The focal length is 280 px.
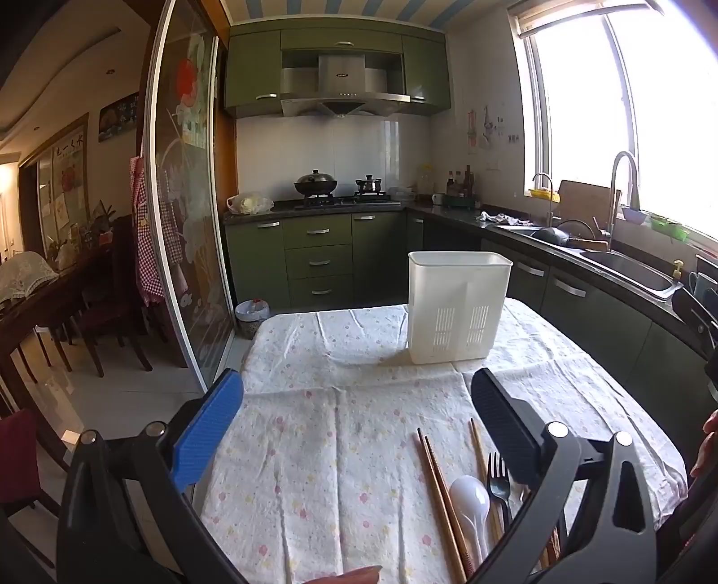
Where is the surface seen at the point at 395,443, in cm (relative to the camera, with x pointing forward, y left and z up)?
(27.3, -4.3, -16.4)

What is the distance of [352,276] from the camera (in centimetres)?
203.2

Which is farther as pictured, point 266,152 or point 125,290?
point 266,152

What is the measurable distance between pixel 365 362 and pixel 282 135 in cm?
223.1

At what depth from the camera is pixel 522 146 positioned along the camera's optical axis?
1.300 meters

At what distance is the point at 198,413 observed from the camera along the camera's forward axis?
0.236 feet

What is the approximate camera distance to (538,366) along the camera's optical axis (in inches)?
13.93

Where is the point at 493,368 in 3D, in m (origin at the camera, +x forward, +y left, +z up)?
(0.372, -0.208, -0.112)

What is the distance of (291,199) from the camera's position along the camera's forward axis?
87.73 inches

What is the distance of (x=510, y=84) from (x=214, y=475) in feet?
7.078

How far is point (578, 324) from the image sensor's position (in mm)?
613

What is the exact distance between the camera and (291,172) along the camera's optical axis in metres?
2.137

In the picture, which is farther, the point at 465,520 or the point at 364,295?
the point at 364,295

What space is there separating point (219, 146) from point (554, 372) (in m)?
2.184

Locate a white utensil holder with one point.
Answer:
(458, 306)

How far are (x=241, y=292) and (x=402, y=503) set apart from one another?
193.0 cm

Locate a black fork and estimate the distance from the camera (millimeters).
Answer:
[498, 481], 203 millimeters

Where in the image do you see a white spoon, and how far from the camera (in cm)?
(470, 499), 19.3 cm

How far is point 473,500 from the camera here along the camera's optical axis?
19.1 cm

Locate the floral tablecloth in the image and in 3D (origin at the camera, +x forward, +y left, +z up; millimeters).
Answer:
(341, 431), at (291, 17, -158)
